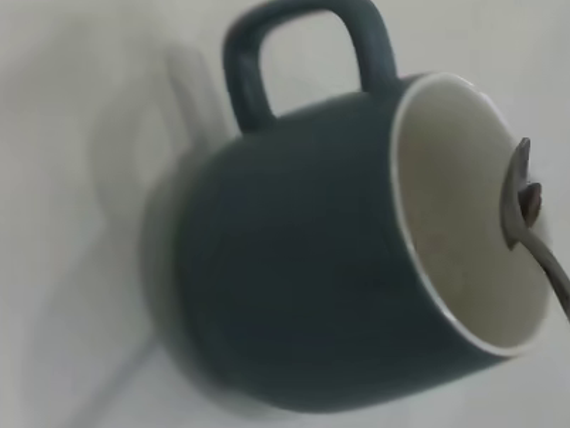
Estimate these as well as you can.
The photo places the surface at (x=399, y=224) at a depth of 215 mm.
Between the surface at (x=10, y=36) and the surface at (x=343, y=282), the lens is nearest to the surface at (x=343, y=282).
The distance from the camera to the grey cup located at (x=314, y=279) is 223 mm.
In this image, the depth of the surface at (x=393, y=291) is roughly 217 mm.
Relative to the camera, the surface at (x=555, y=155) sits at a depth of 514 mm.
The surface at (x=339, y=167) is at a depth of 222 mm.
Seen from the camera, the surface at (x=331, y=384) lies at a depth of 247 mm.
